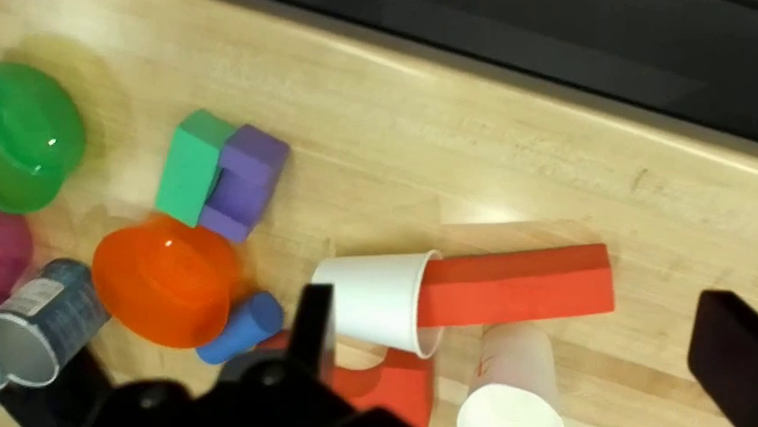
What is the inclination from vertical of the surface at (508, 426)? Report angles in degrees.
85 deg

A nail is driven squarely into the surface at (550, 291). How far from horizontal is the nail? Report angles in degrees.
84 deg

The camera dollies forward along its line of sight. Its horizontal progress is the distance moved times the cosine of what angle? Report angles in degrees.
58 deg

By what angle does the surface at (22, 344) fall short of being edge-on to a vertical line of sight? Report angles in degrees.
87 deg

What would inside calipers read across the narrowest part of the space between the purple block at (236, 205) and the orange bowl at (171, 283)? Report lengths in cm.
1.7 centimeters

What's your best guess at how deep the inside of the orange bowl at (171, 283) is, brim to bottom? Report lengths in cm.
4.3 centimeters

